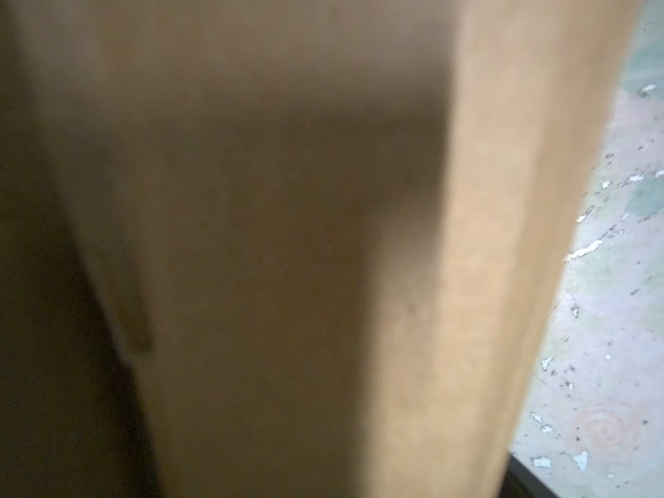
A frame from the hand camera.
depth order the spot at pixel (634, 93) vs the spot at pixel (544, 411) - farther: the spot at pixel (544, 411)
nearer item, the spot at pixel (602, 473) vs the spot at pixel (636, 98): the spot at pixel (636, 98)
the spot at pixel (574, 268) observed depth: 7 in
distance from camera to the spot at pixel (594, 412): 7 in
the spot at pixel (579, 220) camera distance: 6 in
